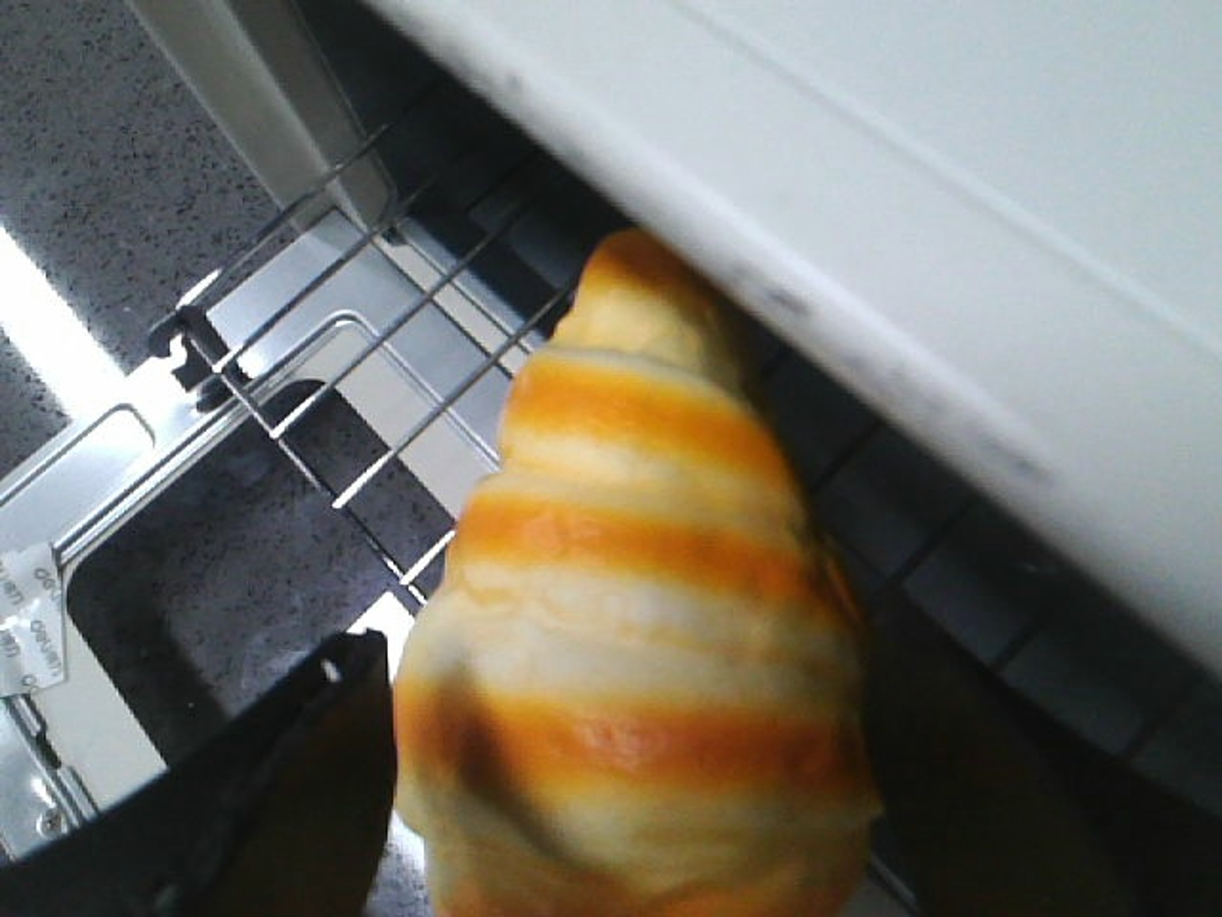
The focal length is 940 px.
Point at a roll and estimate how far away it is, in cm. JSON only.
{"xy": [640, 574], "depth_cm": 13.0}
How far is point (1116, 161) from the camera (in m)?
0.061
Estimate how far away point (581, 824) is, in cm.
11.7
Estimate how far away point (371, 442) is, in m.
0.286
